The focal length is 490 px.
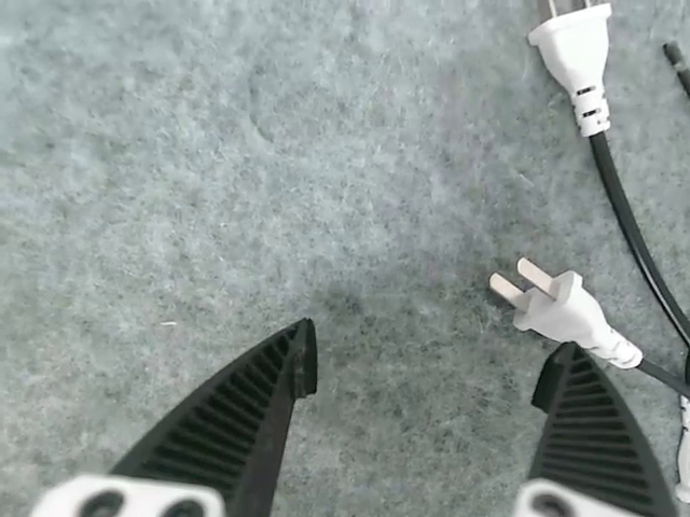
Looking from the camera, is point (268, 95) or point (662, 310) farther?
point (662, 310)

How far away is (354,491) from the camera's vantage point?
158 millimetres

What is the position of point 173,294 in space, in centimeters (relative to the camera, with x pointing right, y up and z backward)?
(-5.0, -1.2, -14.7)

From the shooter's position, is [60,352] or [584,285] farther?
[584,285]

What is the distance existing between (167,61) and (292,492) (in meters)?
0.138

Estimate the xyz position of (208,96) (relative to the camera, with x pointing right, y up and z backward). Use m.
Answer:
(-0.040, 0.048, -0.148)

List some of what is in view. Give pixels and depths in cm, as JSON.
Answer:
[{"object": "loose white two-prong plug", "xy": [561, 307], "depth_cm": 14.9}]

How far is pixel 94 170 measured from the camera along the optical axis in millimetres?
144

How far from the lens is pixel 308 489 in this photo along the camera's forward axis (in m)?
0.156

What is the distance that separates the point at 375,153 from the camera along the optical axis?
158 mm

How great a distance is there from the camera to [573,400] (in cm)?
10.3

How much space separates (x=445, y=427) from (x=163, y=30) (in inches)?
6.04

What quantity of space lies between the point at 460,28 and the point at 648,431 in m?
0.160

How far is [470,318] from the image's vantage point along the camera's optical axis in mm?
165

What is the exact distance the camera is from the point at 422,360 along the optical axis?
0.532 ft

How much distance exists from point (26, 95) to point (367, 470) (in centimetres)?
15.3

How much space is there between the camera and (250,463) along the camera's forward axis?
87 millimetres
